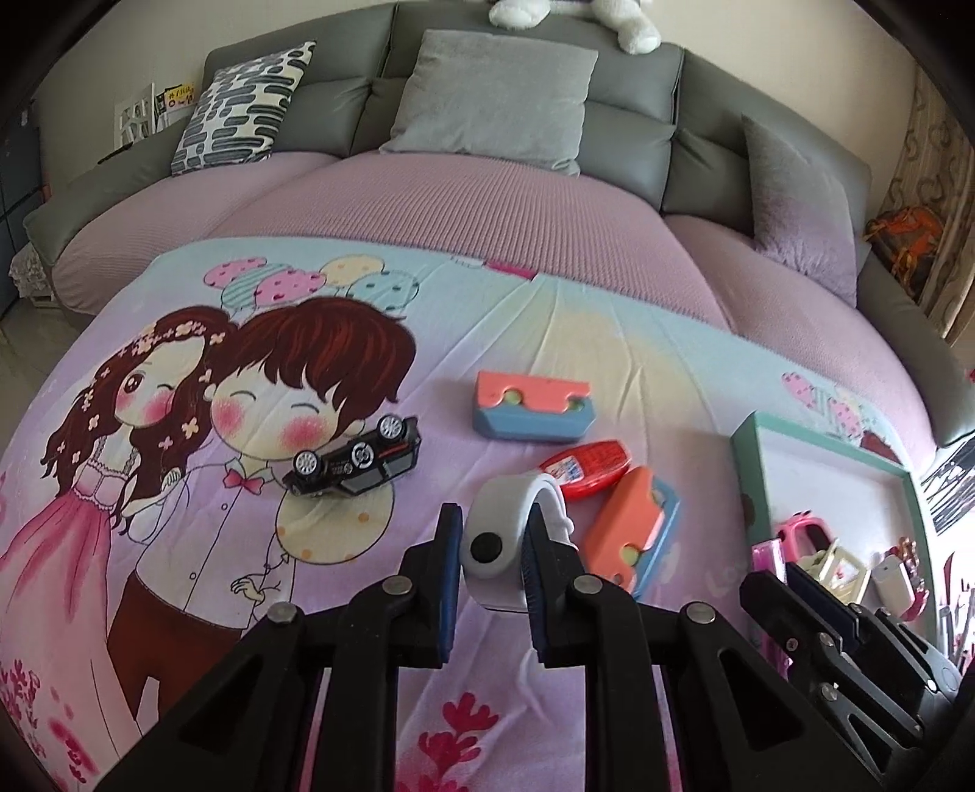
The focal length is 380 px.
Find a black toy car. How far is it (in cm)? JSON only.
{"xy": [384, 452], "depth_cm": 16.9}
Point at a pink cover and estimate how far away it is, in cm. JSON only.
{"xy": [773, 306], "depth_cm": 42.7}
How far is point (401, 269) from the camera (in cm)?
30.6
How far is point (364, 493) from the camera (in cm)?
18.3
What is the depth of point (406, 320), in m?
0.261
